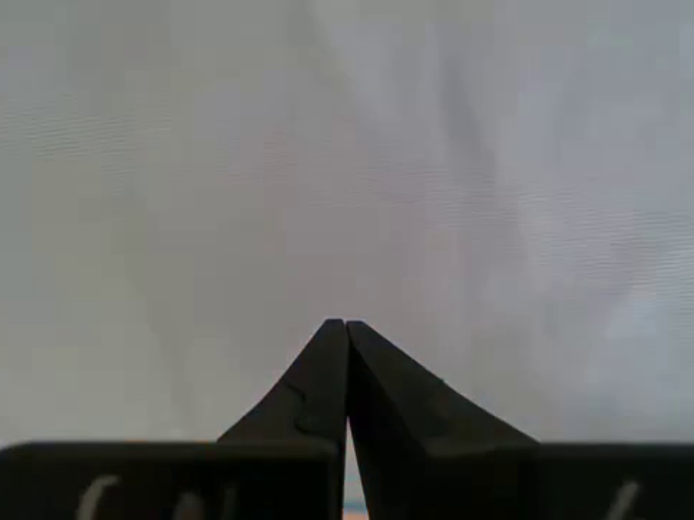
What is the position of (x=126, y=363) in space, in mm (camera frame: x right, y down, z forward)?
(-77, 36, 158)

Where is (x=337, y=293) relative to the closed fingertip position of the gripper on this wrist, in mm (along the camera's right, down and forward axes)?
(-4, -8, 39)

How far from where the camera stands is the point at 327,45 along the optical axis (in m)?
0.127

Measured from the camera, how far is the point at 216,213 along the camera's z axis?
0.142 meters

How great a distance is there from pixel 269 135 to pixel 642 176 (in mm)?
105

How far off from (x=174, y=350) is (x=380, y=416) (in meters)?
0.103

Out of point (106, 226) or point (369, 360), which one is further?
point (106, 226)

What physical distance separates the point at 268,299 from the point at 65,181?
0.242ft

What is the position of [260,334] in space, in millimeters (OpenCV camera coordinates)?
(-29, 25, 153)

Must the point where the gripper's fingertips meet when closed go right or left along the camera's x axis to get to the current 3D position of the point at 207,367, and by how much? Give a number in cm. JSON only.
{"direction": "left", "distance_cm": 4.9}

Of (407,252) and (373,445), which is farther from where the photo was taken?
(407,252)

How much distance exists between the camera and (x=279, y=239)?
14.4cm

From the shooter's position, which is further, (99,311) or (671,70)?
(99,311)

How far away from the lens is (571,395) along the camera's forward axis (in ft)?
0.513

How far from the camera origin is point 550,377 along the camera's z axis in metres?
0.155

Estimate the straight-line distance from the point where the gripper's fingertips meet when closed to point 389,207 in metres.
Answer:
0.047

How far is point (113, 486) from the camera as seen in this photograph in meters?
0.033

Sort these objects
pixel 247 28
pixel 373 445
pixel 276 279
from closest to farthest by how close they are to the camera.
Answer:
1. pixel 373 445
2. pixel 247 28
3. pixel 276 279

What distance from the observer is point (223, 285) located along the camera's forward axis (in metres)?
0.149

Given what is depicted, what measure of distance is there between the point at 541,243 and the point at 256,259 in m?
0.085

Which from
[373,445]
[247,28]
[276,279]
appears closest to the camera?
[373,445]

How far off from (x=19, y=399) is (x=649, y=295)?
8.51 inches

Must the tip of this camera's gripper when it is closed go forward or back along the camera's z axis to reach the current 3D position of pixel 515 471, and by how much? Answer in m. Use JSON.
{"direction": "back", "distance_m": 0.069}

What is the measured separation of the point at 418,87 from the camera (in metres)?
0.130

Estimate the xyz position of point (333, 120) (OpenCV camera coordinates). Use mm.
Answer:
(-4, -39, 133)

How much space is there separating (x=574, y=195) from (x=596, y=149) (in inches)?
0.52

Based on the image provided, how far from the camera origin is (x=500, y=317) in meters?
0.149
